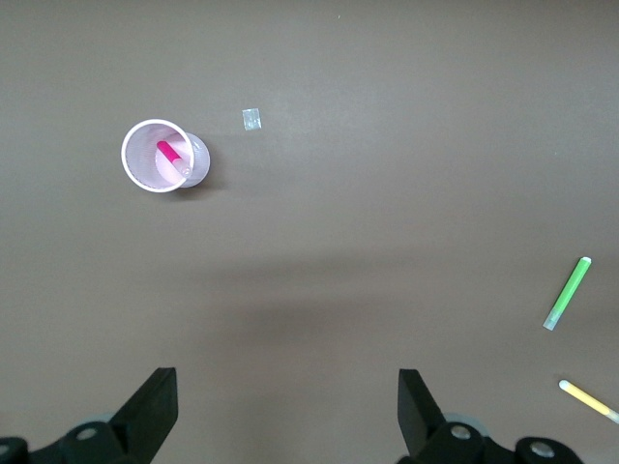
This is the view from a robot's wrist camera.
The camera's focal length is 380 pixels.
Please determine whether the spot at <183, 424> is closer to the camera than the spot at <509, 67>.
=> no
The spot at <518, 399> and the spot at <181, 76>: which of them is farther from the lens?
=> spot at <518, 399>
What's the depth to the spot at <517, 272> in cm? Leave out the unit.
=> 60.5
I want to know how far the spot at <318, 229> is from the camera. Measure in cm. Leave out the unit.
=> 58.7
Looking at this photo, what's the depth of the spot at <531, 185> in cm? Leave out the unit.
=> 58.2
